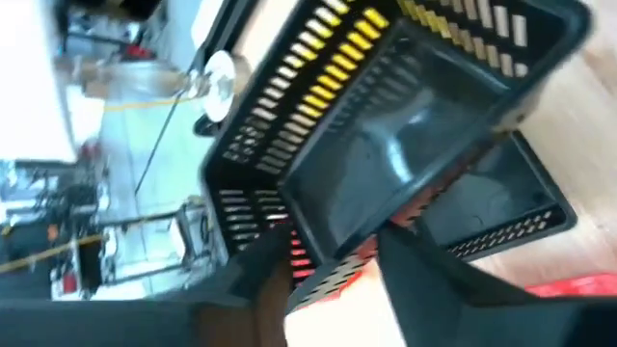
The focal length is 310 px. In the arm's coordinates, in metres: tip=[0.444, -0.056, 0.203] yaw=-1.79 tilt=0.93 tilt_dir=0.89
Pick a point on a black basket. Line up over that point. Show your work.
Black basket: pixel (392, 87)
Spot straight below the gripper: (364, 227)
Gap right in the picture ≈ -0.028 m (measured parallel to the ground, though from here the point appears right of the landing spot)
Gap up in the picture ≈ 0.072 m
Picture right, in the arm's axes = (cos(yaw), sin(yaw)) = (cos(-1.79), sin(-1.79)) = (-0.217, -0.976)
Picture up, in the arm's axes = (-sin(yaw), cos(yaw)) = (0.976, -0.217)
Move = gap right × picture right + gap up × picture up = -0.028 × (-0.217, -0.976) + 0.072 × (0.976, -0.217) = (0.076, 0.012) m
Goal = tip + move = (0.444, -0.056) + (0.076, 0.012) = (0.520, -0.044) m
Length of the move = √(0.076² + 0.012²) = 0.077 m
Already lined up (within 0.02 m)? 0.077 ≥ 0.02, so no
